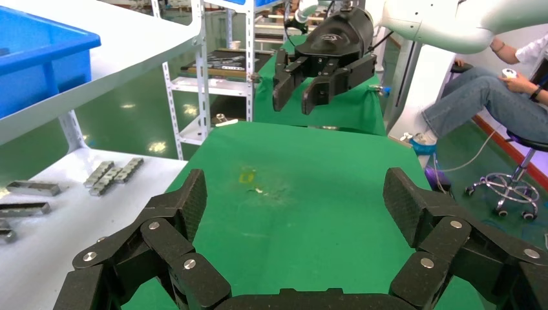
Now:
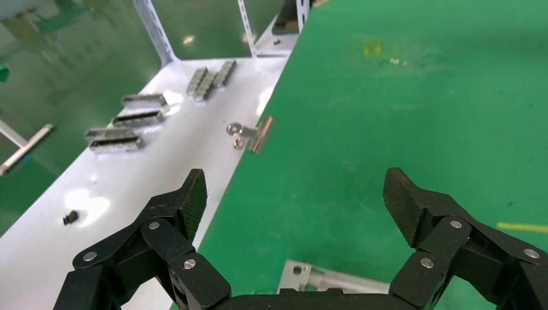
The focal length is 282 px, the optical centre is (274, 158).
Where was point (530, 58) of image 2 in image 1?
[348, 203]
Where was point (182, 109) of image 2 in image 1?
[73, 202]
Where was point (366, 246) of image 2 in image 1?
out of view
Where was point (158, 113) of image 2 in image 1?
[45, 204]
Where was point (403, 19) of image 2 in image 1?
[277, 153]
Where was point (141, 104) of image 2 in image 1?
[29, 192]
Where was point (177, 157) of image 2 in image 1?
[49, 256]
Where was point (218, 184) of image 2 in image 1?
hidden
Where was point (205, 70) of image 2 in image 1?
[110, 164]
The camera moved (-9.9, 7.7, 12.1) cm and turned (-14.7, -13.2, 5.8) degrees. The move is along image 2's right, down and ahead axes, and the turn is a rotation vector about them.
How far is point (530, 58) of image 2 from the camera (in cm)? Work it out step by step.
In image 1: (348, 203)
Lens distortion: small
With the camera's turn undone = (348, 203) rotated by (14.7, 13.2, -5.8) degrees = (424, 119)
Disparity in x = 424 - 530 = -106 px
Pixels from centre = 424 - 274 = 150 px
Depth = (focal length * move right - pixels from centre * move ahead) / disparity = (282 * (-9.9) - 150 * 12.1) / (-106) = (-2791.8 - 1815) / (-106) = -4606.8 / (-106) = 43.5 cm
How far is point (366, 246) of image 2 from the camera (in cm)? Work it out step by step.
In image 1: out of view, so can't triangulate
Depth ≈ 27.7 cm
